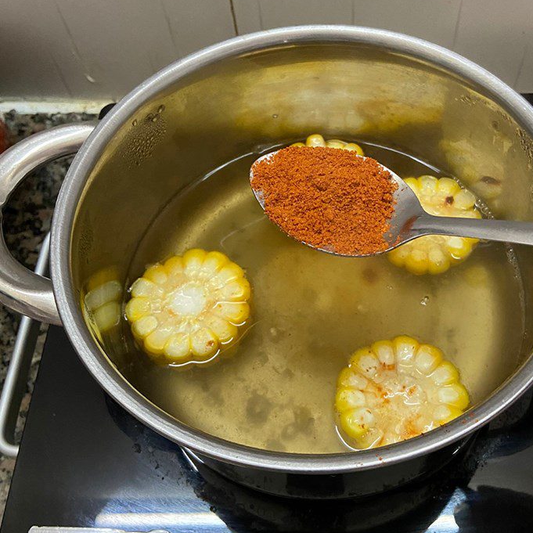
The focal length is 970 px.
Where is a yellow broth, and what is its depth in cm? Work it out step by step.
Pixel: (316, 318)
Edges: (131, 343), (520, 315)
Apparent size = sqrt((520 - 131)^2 + (343 - 315)^2) = 390 px
Physical size: about 15.7 cm
Depth = focal length * physical size / apparent size = 970 * 15.7 / 390 = 39.0 cm
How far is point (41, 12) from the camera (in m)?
0.41
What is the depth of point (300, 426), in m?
0.37
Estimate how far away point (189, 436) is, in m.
0.30
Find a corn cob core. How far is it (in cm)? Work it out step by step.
Pixel: (396, 392)
Edges: (336, 409), (457, 375)
Apparent size = sqrt((457 - 336)^2 + (409 - 375)^2) = 126 px
Physical size: about 4.7 cm
Depth = focal length * physical size / apparent size = 970 * 4.7 / 126 = 36.2 cm
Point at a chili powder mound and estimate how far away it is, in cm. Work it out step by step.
Pixel: (327, 197)
Edges: (253, 169), (388, 224)
Apparent size = sqrt((388 - 253)^2 + (224 - 169)^2) = 146 px
Physical size: about 5.7 cm
Depth = focal length * physical size / apparent size = 970 * 5.7 / 146 = 37.9 cm
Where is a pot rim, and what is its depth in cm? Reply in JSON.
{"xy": [309, 459], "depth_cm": 29.5}
